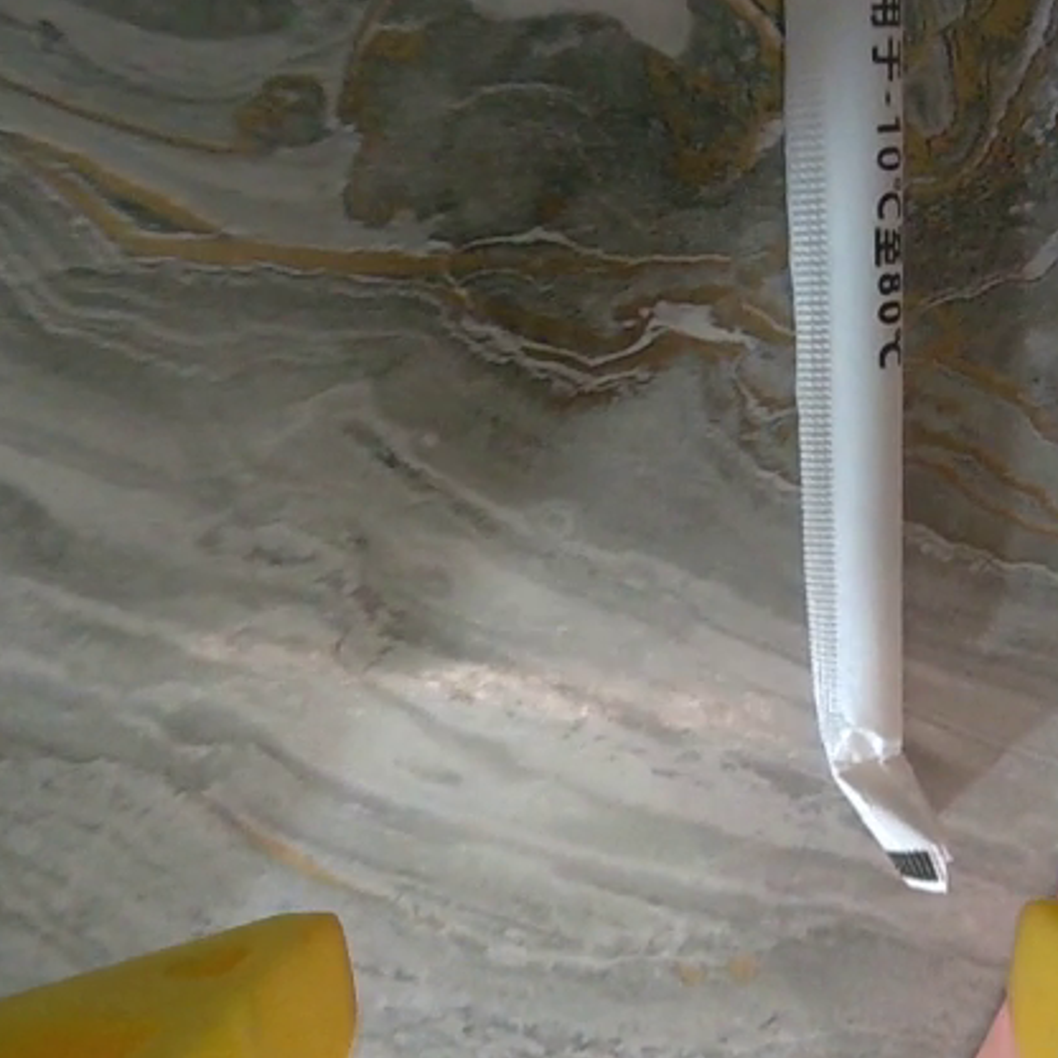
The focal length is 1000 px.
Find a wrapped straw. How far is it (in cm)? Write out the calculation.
Location: (843, 428)
Edges: (799, 435), (901, 430)
Size in pixels = √((901 - 799)² + (435 - 430)²) = 102 px
True size ≈ 1.1 cm
Depth = focal length · true size / size in pixels = 1000 · 1.1 / 102 = 10.8 cm
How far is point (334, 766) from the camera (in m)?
0.127
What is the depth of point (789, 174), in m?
0.101
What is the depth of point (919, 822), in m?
0.125
